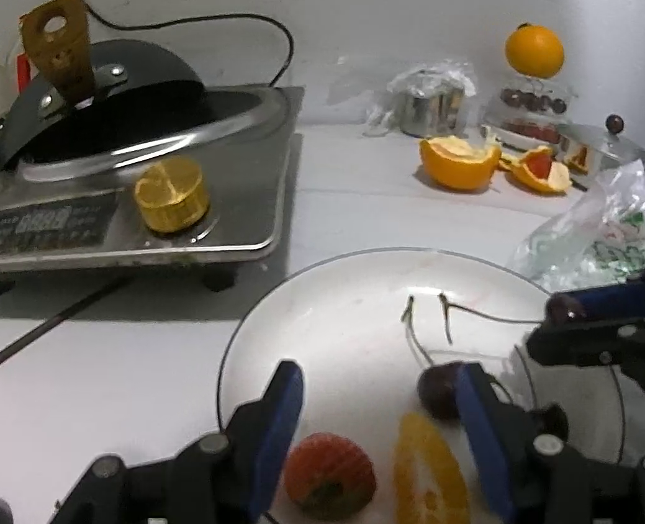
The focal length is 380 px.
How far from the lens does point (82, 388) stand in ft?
0.604

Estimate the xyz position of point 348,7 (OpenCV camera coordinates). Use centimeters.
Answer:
(2.7, -41.5, 52.0)

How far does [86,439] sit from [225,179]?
166 millimetres

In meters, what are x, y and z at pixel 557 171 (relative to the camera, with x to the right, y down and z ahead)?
(0.292, -0.119, 0.406)

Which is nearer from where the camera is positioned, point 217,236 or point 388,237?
point 217,236

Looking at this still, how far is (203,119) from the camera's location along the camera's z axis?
294mm

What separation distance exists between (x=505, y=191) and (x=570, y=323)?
0.986 feet

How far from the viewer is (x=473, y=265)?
0.710 feet

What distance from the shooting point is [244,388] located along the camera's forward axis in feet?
0.521

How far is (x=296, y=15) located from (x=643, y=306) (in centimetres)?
60.8

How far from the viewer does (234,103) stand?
355 mm

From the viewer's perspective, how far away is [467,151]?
1.251ft

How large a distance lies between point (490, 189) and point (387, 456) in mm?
347

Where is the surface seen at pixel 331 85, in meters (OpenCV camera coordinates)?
(0.008, -0.296, 0.595)

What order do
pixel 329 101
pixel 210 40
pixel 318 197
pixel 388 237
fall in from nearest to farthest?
pixel 388 237 → pixel 318 197 → pixel 210 40 → pixel 329 101

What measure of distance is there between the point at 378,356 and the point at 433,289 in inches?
2.30

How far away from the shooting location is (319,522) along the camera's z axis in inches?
4.43

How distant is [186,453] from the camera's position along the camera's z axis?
0.074 metres

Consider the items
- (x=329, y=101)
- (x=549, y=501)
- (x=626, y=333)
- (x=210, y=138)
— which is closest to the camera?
(x=549, y=501)

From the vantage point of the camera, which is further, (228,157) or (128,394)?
(228,157)

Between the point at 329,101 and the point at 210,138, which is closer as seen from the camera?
the point at 210,138

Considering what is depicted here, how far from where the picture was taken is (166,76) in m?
0.361

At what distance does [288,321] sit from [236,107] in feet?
0.763
